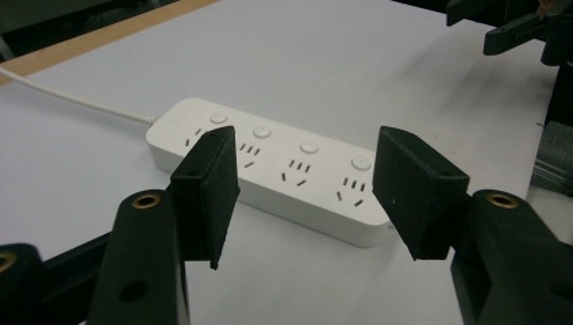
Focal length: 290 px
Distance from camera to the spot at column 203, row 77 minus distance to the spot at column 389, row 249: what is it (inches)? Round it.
about 6 inches
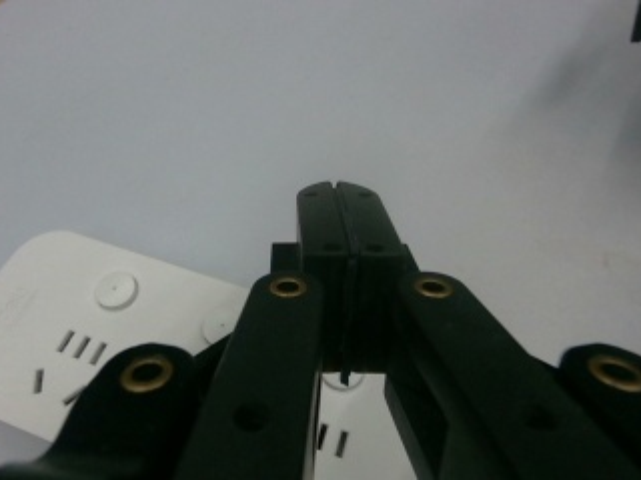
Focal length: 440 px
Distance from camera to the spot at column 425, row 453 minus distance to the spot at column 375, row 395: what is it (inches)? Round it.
about -3 inches
